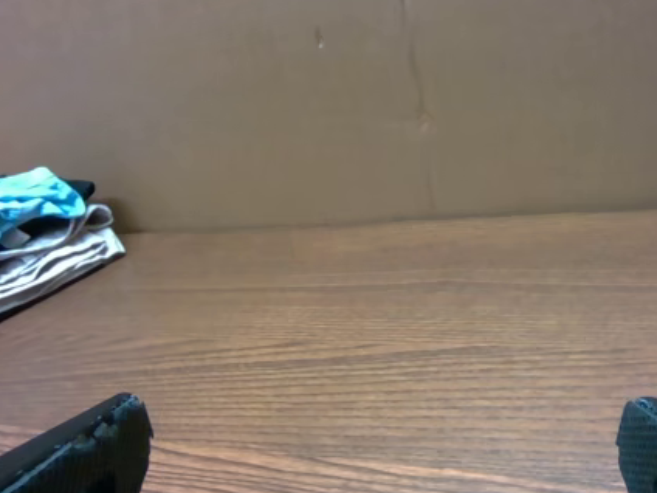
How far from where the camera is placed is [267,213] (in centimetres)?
71.5

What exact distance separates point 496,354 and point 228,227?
0.47 m

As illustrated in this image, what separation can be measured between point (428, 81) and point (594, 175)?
0.722 feet

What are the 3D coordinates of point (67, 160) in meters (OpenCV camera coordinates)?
(-0.382, -0.127, 0.781)

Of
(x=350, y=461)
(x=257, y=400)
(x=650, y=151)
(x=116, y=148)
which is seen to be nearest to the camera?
(x=350, y=461)

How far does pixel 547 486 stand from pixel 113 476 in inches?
10.46

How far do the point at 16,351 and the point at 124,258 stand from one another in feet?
0.67

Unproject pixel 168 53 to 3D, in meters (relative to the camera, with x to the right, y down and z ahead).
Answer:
(-0.192, -0.235, 0.628)

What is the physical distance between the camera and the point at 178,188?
742mm

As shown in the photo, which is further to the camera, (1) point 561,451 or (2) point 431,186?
(2) point 431,186

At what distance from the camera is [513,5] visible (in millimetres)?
482

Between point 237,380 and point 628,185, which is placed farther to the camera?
point 628,185

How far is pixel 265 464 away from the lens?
340 mm

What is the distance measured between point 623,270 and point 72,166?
0.75 meters

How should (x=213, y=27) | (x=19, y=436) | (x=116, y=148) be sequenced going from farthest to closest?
(x=116, y=148)
(x=213, y=27)
(x=19, y=436)

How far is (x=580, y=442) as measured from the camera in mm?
295

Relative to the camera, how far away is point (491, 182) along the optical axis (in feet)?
1.94

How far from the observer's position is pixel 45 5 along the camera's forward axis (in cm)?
64.8

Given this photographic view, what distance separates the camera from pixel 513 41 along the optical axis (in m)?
0.50

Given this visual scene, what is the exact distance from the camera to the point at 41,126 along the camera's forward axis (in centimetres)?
76.0

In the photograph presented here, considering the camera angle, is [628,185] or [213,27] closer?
[628,185]

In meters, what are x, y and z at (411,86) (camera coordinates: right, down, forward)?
(0.095, -0.181, 0.557)

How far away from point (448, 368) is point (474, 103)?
311 millimetres
